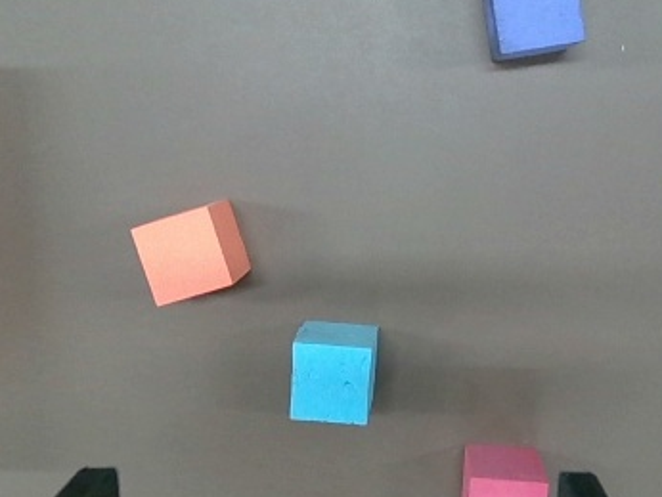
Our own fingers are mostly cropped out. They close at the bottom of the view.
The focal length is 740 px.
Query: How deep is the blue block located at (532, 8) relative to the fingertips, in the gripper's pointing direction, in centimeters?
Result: 35.6
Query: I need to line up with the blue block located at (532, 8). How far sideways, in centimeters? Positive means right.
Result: 10.8
